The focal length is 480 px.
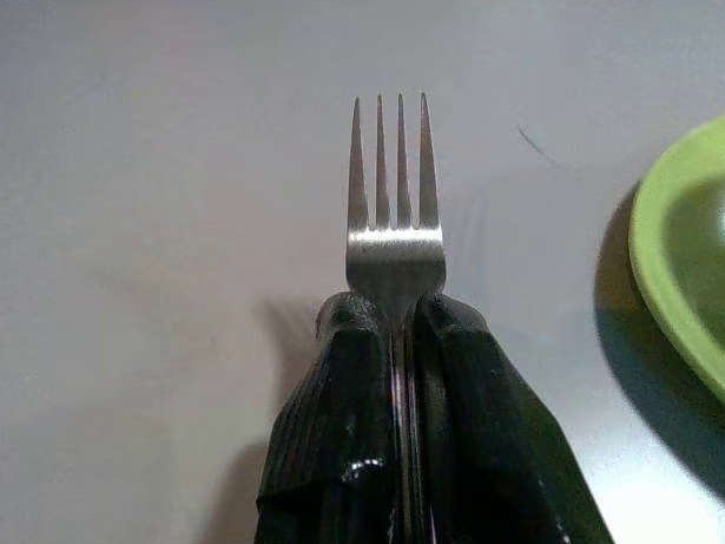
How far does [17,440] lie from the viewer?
12.9cm

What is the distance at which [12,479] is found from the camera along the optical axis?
12.2cm

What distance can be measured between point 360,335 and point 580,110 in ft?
0.678

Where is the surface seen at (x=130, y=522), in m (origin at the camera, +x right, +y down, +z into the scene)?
(-0.055, 0.059, 0.113)

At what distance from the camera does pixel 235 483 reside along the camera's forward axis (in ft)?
0.388

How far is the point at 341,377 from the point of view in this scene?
0.224 ft

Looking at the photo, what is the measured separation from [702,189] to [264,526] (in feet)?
0.590

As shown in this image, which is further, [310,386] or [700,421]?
[700,421]

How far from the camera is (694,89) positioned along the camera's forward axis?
239 mm

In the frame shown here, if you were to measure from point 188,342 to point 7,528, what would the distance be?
0.060 meters

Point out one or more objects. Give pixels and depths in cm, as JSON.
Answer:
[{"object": "pale grey table", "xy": [158, 203], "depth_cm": 20.0}, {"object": "lime-green round plate", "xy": [678, 262], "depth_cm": 14.6}, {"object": "silver metal four-tined fork", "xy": [395, 257], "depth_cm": 11.4}]

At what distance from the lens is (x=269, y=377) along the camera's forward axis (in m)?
0.138

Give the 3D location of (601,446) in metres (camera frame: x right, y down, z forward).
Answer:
(0.060, 0.044, 0.120)

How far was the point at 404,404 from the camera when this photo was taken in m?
0.084

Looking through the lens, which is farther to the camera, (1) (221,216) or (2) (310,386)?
(1) (221,216)

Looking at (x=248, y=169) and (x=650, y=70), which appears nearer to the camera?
(x=248, y=169)

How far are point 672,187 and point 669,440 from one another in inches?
3.61

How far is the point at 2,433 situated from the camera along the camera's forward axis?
0.427 feet
